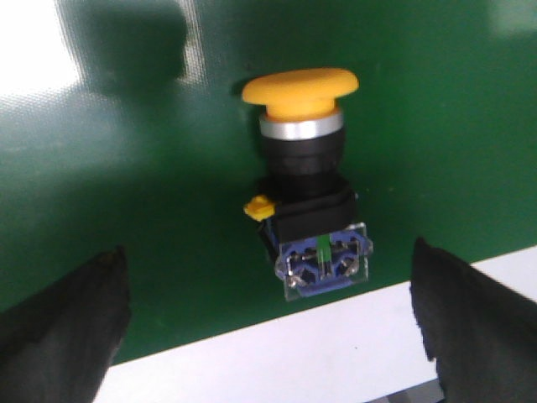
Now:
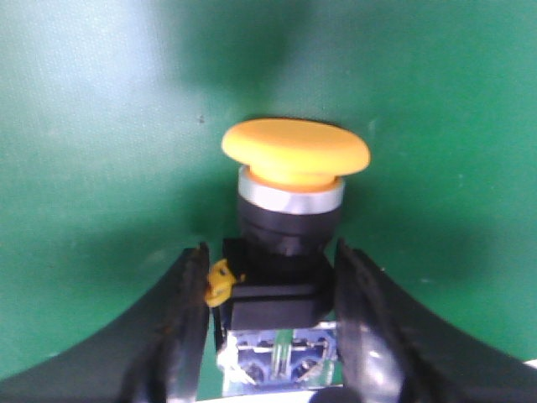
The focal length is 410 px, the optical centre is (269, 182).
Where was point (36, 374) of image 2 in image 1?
on the gripper
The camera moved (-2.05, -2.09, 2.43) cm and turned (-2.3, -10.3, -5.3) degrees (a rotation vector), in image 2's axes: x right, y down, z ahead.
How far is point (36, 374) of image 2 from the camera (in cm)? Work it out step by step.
Match in image 1: it moves with the camera, so can't triangulate
Depth ≈ 6.4 cm
